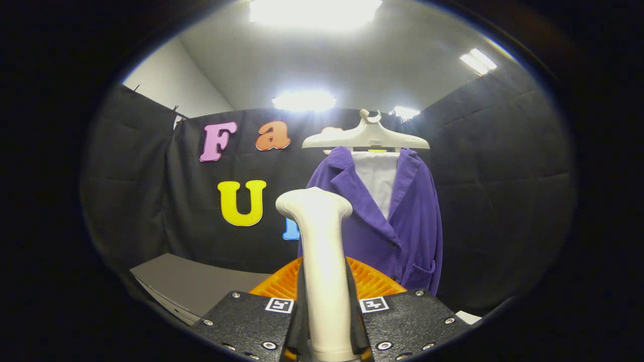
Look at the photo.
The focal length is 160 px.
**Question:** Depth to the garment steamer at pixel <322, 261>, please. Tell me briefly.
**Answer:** In camera coordinates, the garment steamer at pixel <322, 261> has a depth of 10.9 centimetres.

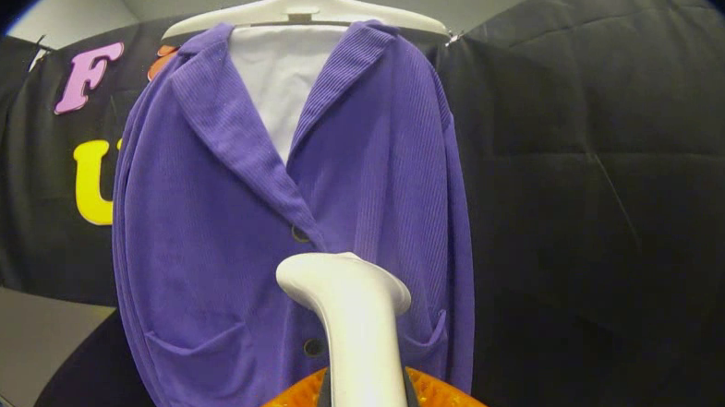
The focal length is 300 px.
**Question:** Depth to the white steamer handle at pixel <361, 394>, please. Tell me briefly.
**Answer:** In camera coordinates, the white steamer handle at pixel <361, 394> has a depth of 9.2 centimetres.

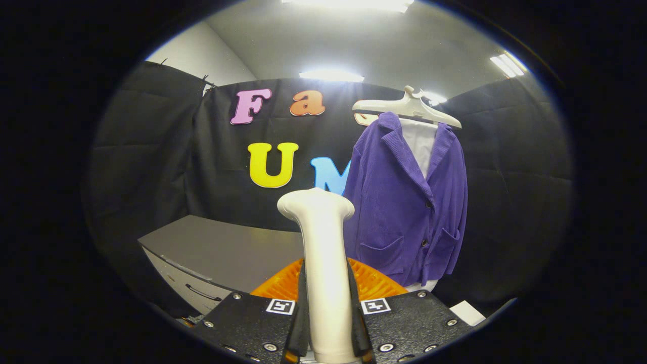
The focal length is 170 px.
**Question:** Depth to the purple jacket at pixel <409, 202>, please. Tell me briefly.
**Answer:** In camera coordinates, the purple jacket at pixel <409, 202> has a depth of 40.4 centimetres.

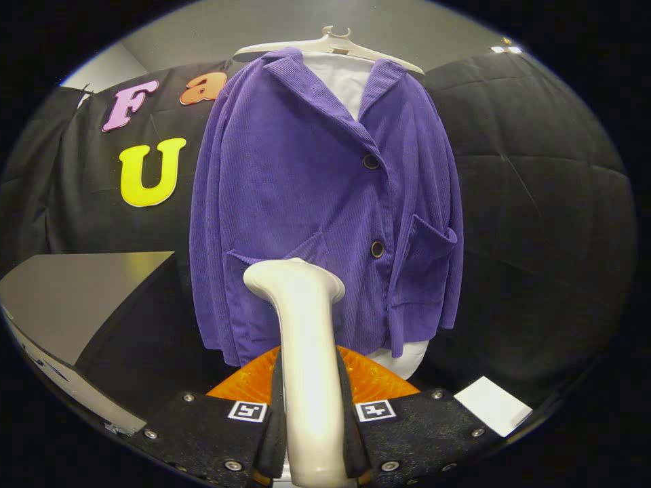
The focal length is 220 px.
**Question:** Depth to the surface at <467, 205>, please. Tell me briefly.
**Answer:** In camera coordinates, the surface at <467, 205> has a depth of 67.1 centimetres.

